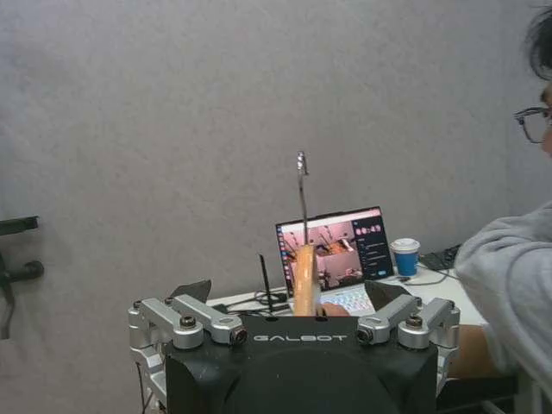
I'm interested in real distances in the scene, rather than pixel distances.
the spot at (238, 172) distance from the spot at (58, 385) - 1.01 m.
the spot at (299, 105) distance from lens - 1.18 m.
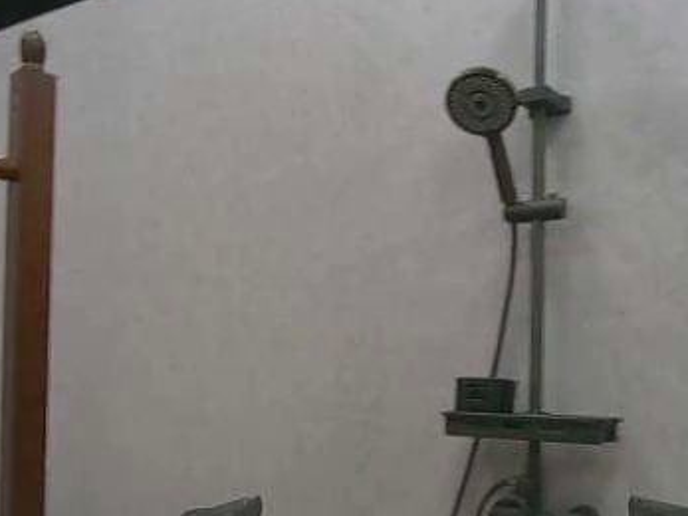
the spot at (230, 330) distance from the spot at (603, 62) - 0.97 m.
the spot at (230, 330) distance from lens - 1.79 m.
